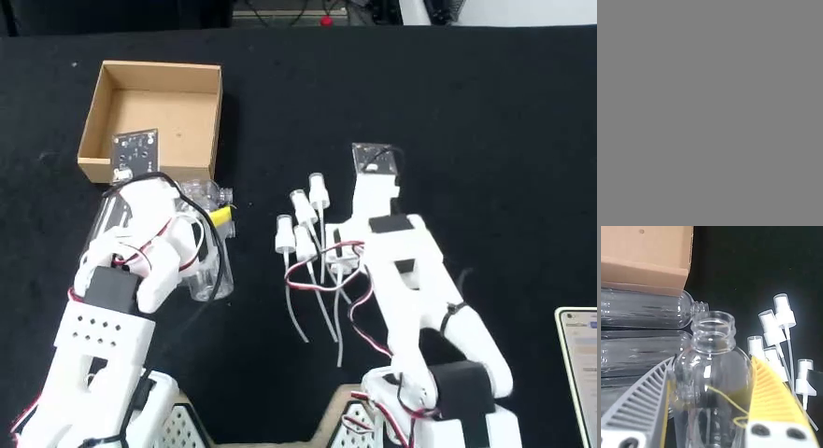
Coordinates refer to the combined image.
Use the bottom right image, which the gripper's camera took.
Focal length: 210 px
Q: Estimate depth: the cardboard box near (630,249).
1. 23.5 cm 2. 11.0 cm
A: 1
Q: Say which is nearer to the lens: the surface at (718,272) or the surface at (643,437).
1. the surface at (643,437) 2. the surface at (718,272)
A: 1
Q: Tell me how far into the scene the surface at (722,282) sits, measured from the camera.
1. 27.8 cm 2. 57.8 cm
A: 1
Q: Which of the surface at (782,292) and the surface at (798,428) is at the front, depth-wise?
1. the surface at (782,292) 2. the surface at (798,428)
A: 2
